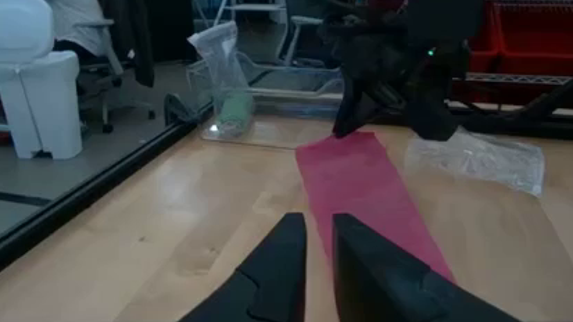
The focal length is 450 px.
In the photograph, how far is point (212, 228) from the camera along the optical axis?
1.453 ft

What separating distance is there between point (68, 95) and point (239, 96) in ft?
6.84

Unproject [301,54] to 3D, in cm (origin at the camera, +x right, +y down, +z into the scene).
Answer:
(10.8, -76.8, 325.0)

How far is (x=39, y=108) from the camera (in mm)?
2383

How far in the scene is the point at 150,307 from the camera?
338 millimetres

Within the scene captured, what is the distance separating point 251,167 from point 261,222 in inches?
5.48

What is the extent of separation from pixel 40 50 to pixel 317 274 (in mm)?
2329

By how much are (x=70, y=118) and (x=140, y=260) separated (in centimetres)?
238.6

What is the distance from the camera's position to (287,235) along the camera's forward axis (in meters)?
0.09

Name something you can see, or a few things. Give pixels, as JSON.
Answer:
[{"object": "strip", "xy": [365, 193]}]

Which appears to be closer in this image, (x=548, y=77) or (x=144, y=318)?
(x=144, y=318)

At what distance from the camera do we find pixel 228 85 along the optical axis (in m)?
0.69

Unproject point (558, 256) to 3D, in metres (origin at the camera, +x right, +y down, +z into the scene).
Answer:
(0.243, 0.085, 0.404)

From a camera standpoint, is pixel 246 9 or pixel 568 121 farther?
pixel 246 9

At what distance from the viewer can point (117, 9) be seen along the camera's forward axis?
293.6cm

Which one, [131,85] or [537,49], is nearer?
[537,49]

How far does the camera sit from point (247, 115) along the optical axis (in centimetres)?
71.1

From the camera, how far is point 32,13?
7.082 ft
